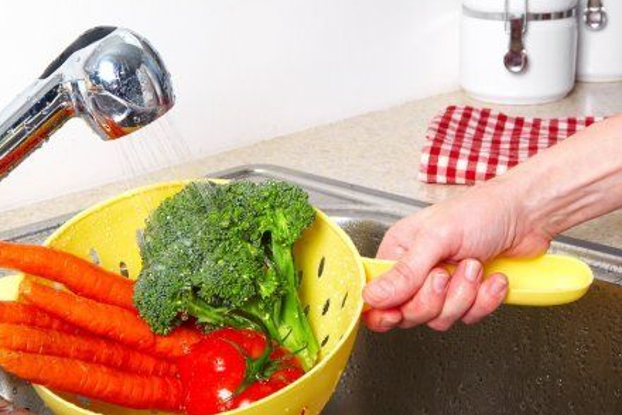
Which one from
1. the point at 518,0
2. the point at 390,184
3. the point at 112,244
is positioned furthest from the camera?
the point at 518,0

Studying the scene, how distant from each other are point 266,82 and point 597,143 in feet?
1.83

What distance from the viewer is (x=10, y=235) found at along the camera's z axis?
3.81 feet

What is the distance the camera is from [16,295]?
88 centimetres

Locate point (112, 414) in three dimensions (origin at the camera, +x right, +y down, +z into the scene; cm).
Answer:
(-16, 16, 88)

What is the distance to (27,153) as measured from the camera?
77 cm

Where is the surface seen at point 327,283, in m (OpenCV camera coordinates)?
(0.01, 0.06, 0.96)

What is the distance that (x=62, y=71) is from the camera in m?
0.74

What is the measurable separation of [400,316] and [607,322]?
0.76 feet

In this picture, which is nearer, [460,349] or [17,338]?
[17,338]

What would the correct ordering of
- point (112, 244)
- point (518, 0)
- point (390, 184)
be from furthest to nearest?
1. point (518, 0)
2. point (390, 184)
3. point (112, 244)

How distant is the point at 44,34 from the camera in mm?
1232

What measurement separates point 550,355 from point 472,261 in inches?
8.2

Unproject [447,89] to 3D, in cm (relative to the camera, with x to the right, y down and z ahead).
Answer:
(21, -18, 175)

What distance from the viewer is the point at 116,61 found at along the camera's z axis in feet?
2.32

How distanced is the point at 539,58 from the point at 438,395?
654 mm

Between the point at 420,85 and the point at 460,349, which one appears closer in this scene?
the point at 460,349

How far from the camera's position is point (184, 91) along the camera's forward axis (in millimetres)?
1373

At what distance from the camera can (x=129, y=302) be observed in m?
0.93

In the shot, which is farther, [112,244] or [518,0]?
[518,0]

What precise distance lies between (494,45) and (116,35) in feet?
3.22

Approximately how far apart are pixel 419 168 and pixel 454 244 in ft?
1.29

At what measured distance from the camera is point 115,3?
4.21 feet
